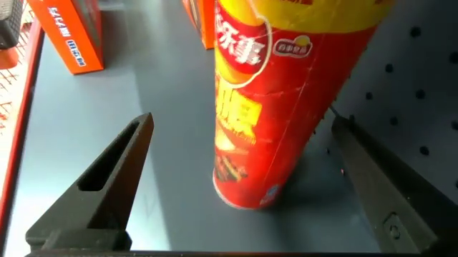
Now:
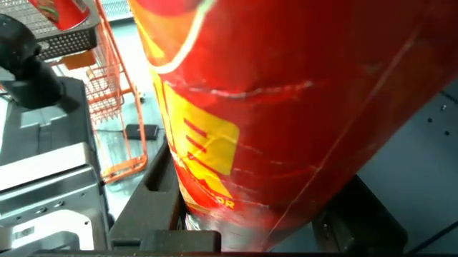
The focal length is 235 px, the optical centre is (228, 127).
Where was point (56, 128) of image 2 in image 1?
out of view
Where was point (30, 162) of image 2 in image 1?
out of view
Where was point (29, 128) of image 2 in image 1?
out of view
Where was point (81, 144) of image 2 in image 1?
out of view
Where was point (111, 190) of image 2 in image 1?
hidden
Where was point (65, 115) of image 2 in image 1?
out of view
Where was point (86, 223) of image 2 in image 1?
out of view
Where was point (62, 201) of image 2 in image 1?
out of view
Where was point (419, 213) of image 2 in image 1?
out of view
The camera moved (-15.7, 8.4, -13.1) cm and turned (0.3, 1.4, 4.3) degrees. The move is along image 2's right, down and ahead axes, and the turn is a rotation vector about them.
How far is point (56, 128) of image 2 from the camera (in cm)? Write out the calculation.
Same point in image 1: out of view, so can't triangulate
Estimated depth ≈ 44.7 cm
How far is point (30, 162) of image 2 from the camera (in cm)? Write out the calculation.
Same point in image 1: out of view, so can't triangulate
Estimated depth ≈ 39.6 cm
